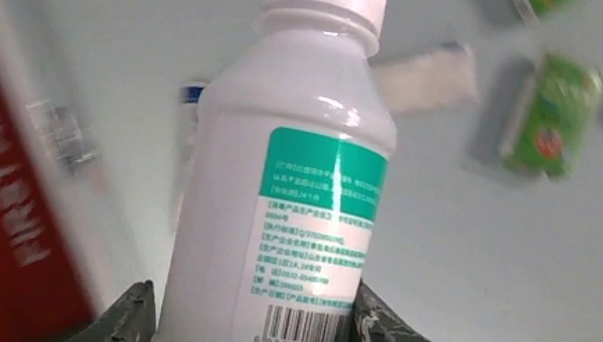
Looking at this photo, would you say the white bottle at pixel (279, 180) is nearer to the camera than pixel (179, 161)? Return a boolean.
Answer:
True
